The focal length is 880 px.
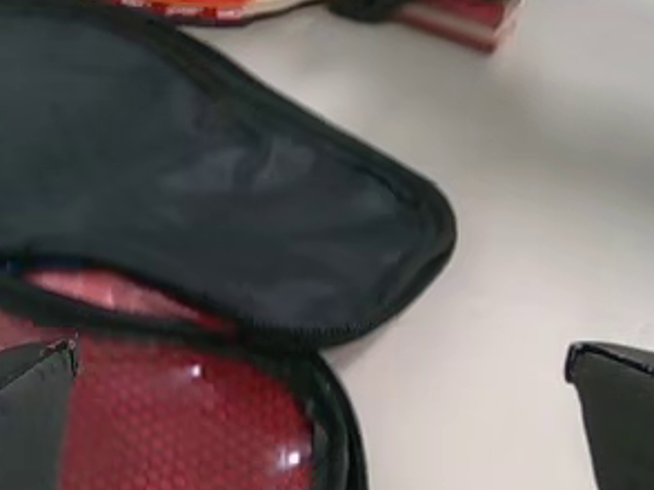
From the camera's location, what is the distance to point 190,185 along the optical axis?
0.31 meters

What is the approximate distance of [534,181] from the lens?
340mm

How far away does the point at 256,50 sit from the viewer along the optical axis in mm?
404

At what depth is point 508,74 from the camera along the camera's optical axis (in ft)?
1.32

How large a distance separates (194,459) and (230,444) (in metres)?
0.01

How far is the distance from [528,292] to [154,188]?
13.2 cm

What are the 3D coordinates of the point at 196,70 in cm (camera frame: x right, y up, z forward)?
(-5.6, 7.4, 37.6)

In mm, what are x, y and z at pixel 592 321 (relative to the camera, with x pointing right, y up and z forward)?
(83, -24, 282)

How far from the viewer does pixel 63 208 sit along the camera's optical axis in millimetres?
296

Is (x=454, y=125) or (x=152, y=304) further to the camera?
(x=454, y=125)

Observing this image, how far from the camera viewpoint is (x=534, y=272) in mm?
299

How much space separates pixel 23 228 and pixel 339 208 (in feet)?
0.35

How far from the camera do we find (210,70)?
376 millimetres

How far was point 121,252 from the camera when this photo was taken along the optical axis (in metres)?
0.27

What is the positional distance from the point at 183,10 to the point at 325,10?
72 millimetres

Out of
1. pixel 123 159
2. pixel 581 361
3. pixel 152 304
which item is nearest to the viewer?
pixel 581 361

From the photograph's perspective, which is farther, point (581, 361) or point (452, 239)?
point (452, 239)

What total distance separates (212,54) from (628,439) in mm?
322

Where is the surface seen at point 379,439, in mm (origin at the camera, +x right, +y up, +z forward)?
(14, -53, 237)

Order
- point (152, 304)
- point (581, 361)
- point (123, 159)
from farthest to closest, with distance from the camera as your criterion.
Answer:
point (123, 159)
point (152, 304)
point (581, 361)

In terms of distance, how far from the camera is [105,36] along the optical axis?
38.9 cm

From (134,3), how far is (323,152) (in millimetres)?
147
